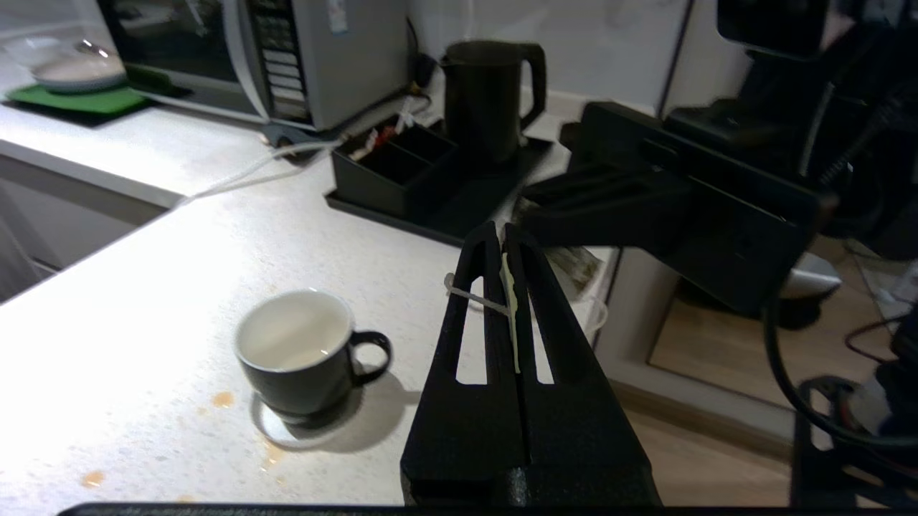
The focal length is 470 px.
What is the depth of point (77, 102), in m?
0.930
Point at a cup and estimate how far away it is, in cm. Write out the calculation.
Position in the image: (297, 339)
Edge pixels: (275, 297), (344, 399)
Size in pixels = √((344 − 275)² + (399 − 297)²) = 123 px
Actual size ≈ 10.4 cm
Depth = focal length × actual size ÷ size in pixels = 470 × 10.4 ÷ 123 = 39.7 cm
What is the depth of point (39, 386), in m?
0.436
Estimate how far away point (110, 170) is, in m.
0.770
